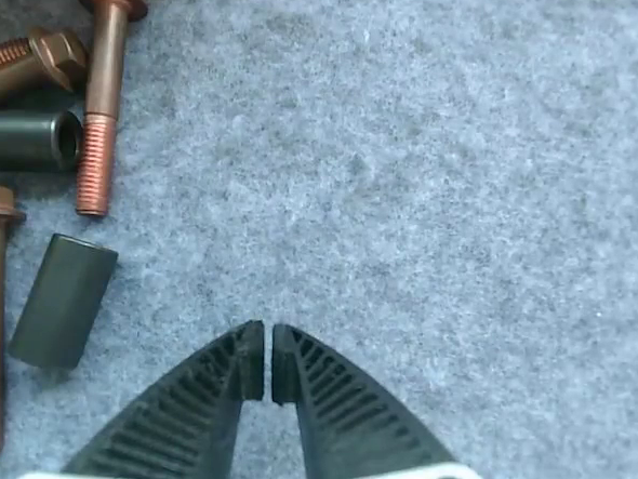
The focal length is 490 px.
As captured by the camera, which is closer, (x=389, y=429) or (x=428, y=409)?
(x=389, y=429)

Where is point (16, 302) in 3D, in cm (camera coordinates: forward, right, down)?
(15.1, -9.2, 1.9)

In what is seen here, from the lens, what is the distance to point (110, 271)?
0.484 feet

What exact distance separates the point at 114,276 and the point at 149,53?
72 mm

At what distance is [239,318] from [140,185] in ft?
0.171

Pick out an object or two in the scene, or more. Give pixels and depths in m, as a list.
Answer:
- bolt (102, 94): 0.147 m
- sleeve (65, 300): 0.139 m

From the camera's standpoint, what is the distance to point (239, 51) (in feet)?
0.516

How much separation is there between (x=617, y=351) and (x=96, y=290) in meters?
0.152

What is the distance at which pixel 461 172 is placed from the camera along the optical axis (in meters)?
0.150

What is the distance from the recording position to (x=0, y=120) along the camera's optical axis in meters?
0.138

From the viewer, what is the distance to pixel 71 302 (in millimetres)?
140

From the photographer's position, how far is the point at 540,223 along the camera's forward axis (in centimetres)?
14.6

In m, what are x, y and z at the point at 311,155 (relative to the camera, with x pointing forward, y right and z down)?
(0.153, -0.002, -0.026)

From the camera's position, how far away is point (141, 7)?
0.156m

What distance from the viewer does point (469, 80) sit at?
0.502 feet

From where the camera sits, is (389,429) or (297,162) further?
(297,162)

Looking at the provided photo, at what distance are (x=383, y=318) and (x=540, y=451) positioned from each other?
2.26 inches
